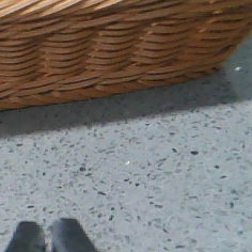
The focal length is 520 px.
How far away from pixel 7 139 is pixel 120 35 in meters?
0.067

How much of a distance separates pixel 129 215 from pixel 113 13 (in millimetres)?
75

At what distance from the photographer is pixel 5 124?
239 millimetres

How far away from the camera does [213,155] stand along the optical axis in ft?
0.704

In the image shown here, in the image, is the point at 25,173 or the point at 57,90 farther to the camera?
the point at 57,90

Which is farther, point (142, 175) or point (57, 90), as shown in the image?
point (57, 90)

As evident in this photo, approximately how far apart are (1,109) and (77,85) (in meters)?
0.038

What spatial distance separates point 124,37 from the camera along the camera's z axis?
0.718 feet

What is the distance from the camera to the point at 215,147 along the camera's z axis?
0.718ft

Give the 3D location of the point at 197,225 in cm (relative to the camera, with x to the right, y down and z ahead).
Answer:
(2.4, 3.4, 18.4)

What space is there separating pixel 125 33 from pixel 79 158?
0.177 ft

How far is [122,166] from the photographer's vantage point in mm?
211

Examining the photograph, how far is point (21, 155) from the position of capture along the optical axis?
219mm

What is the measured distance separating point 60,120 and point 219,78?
79 mm

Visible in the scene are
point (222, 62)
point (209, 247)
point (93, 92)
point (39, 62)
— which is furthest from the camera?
point (222, 62)

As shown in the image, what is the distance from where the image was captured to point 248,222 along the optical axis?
18.5 cm

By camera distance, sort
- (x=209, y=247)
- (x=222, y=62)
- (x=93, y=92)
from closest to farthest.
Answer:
(x=209, y=247)
(x=93, y=92)
(x=222, y=62)

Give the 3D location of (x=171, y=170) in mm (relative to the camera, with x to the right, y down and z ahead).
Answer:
(17, 17, 208)

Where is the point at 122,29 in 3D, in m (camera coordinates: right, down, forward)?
(-0.002, -0.038, 0.212)

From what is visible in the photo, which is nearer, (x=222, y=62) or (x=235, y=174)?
(x=235, y=174)

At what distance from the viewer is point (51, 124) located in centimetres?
23.7

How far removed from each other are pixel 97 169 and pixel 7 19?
68 millimetres

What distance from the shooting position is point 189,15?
212mm
